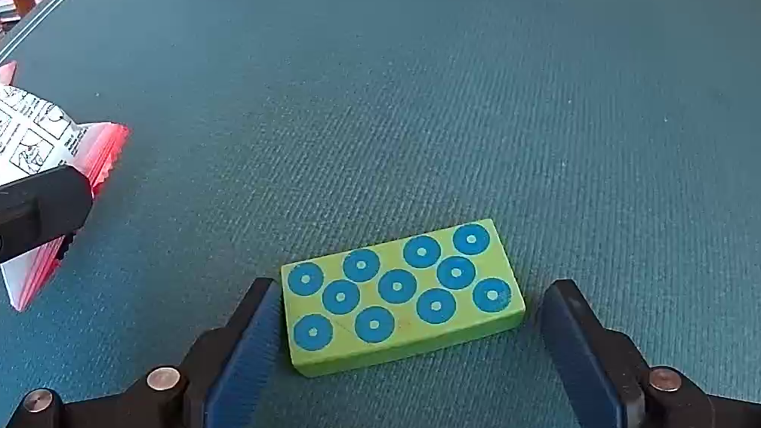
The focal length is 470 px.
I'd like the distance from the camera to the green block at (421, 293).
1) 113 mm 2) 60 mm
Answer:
1)
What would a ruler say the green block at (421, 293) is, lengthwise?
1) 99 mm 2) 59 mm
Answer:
2)
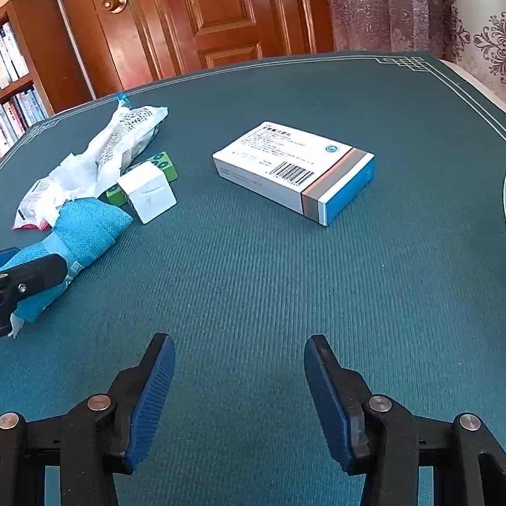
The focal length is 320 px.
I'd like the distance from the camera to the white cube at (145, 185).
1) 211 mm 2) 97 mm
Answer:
1)
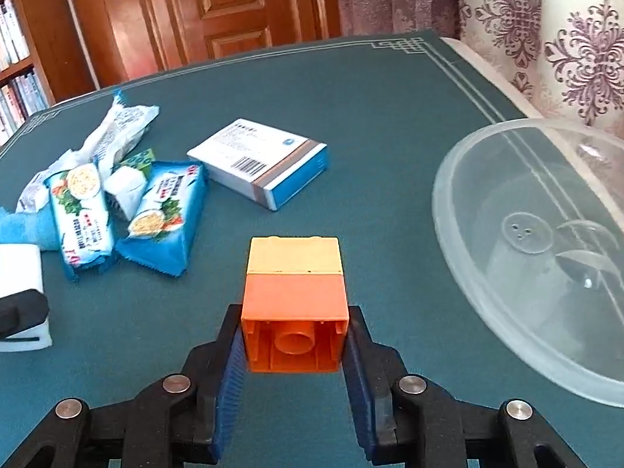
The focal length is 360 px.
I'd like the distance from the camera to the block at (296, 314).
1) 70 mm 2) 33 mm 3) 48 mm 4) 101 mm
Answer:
4)
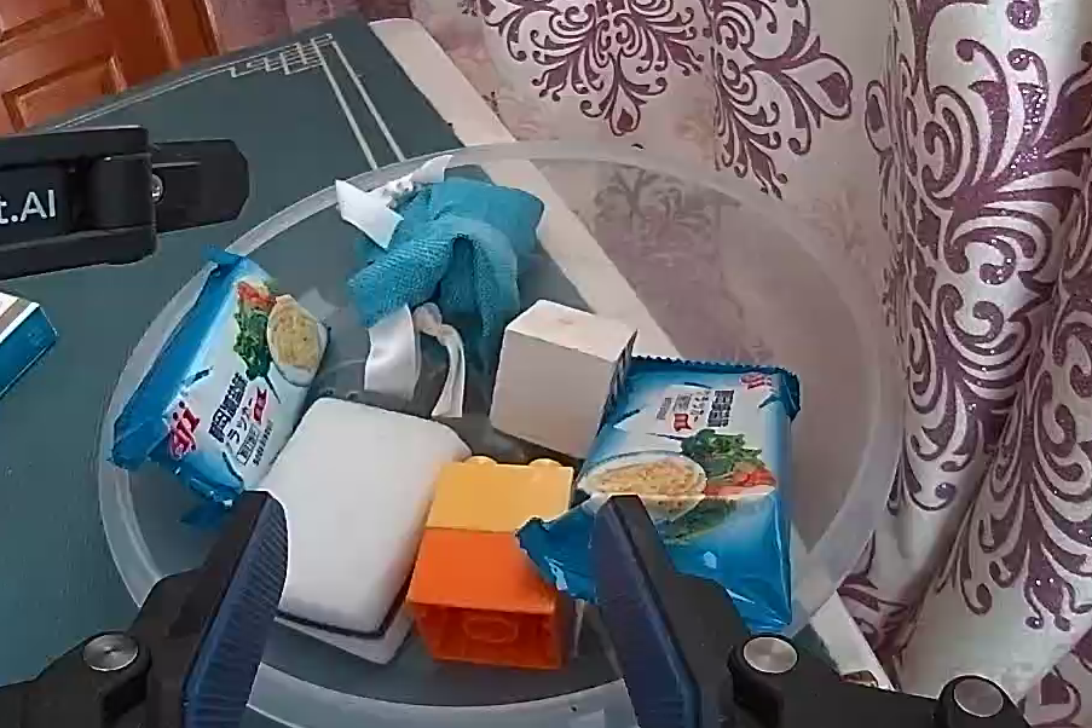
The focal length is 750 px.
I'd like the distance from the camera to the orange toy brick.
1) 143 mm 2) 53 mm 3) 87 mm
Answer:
1)
